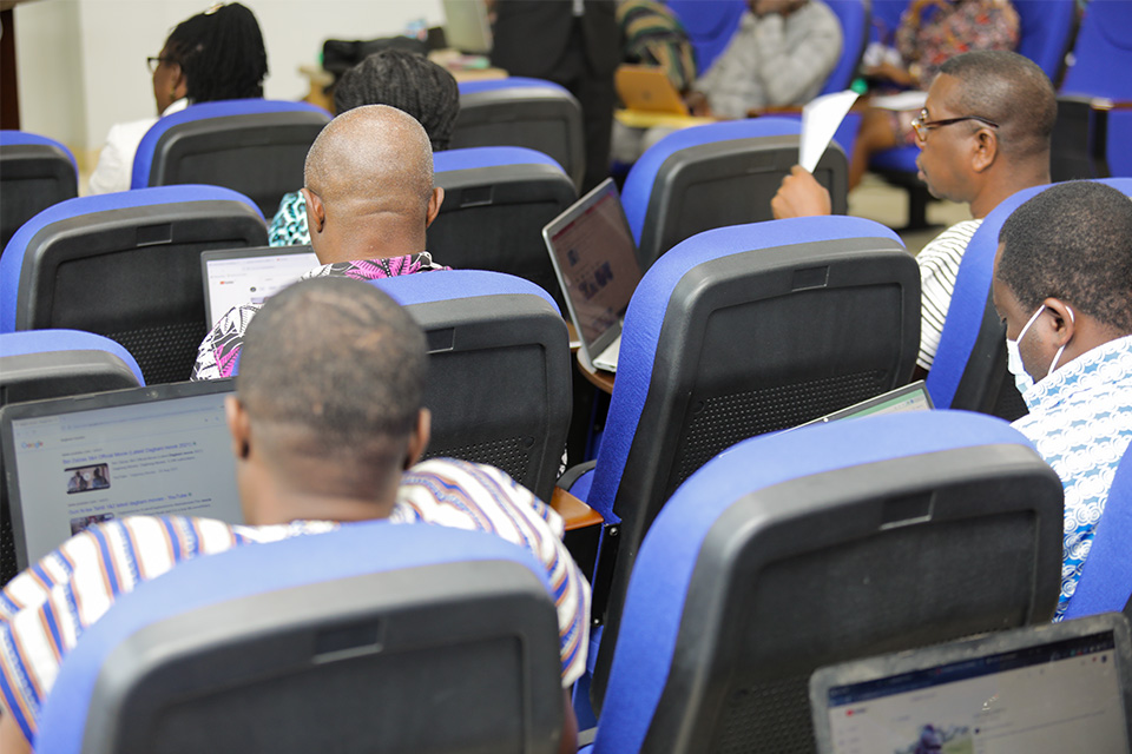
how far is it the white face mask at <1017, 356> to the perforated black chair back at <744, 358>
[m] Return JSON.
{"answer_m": 0.35}
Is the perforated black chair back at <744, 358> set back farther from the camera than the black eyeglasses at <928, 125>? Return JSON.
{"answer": false}
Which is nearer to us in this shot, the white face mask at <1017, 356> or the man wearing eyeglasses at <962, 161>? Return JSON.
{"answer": "white face mask"}
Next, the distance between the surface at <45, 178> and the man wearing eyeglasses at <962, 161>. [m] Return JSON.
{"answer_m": 1.47}
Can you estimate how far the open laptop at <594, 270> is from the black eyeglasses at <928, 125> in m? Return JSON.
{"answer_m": 0.62}
